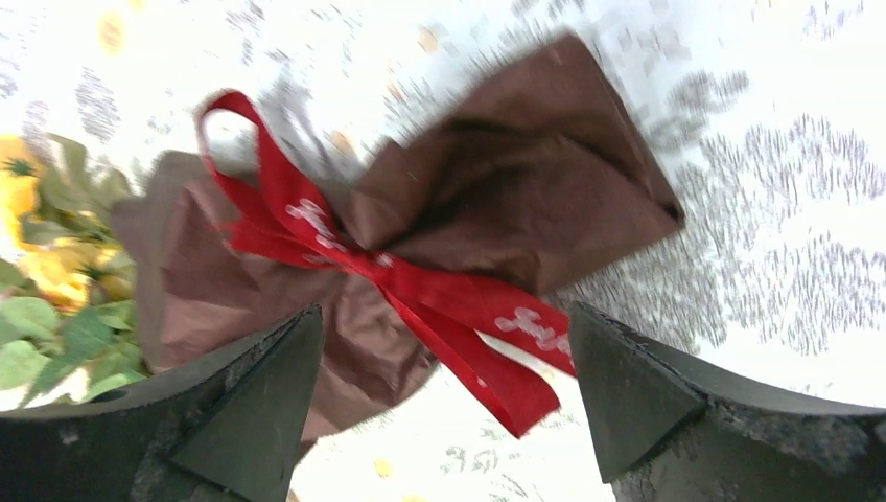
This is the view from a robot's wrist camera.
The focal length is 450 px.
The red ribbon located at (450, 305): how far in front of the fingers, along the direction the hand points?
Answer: about 29 millimeters
